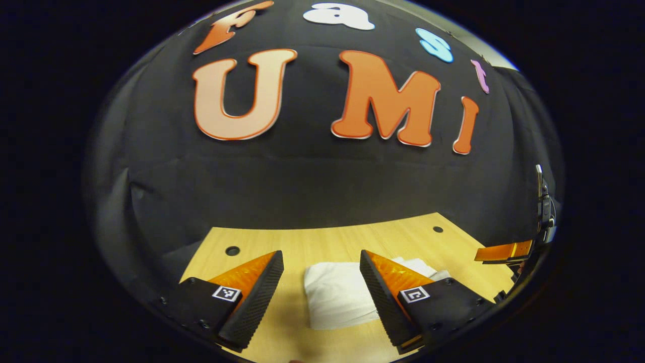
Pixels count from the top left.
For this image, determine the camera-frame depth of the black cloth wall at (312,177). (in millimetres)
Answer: approx. 308 millimetres
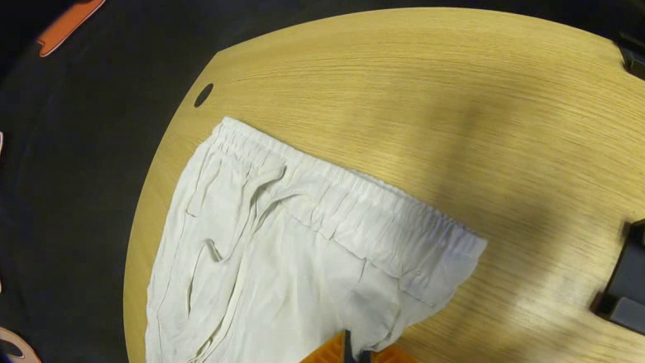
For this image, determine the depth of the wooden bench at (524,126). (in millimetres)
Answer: approx. 118 millimetres
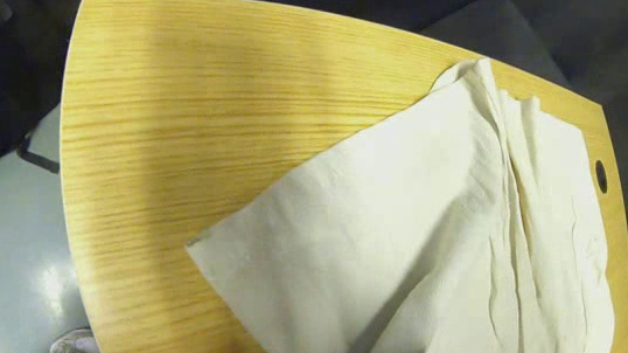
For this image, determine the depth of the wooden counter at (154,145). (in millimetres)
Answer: approx. 160 millimetres
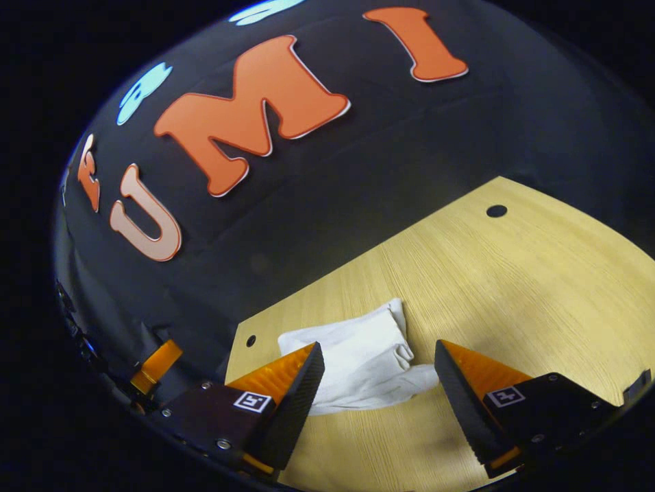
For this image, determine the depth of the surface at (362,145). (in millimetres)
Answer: approx. 442 millimetres
